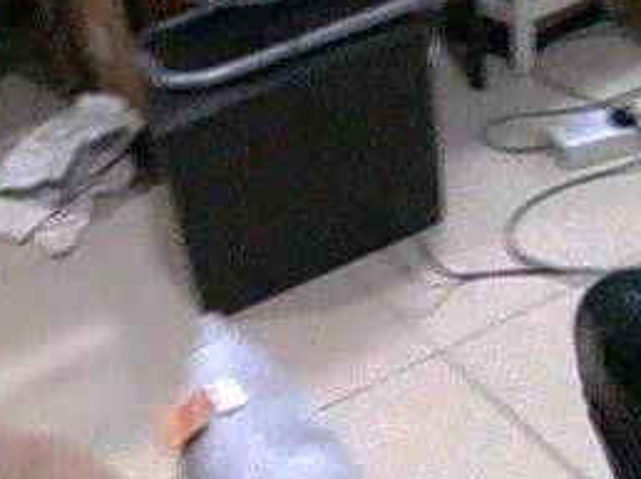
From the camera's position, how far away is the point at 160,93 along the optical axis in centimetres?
122.8

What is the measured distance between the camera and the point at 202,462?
677 millimetres

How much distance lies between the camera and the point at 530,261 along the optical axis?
4.417 ft

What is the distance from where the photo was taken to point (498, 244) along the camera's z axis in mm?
1384

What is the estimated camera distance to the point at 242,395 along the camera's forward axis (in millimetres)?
704

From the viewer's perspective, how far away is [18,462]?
70.2 cm

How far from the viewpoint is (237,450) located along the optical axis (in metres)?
0.668

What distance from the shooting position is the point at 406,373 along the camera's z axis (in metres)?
1.211

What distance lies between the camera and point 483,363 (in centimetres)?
121.0
